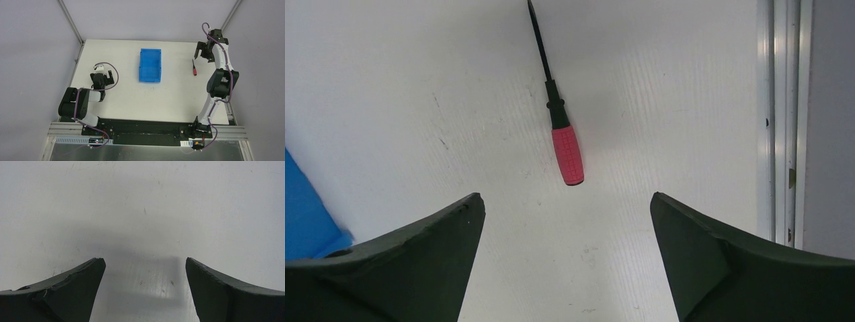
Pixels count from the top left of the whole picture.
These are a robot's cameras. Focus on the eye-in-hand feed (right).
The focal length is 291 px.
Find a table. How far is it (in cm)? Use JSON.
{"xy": [661, 134], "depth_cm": 26.9}
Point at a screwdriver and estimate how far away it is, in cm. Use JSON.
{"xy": [554, 111], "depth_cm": 25.5}
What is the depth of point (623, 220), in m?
0.307
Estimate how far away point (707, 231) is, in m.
0.091
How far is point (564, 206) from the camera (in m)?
0.303
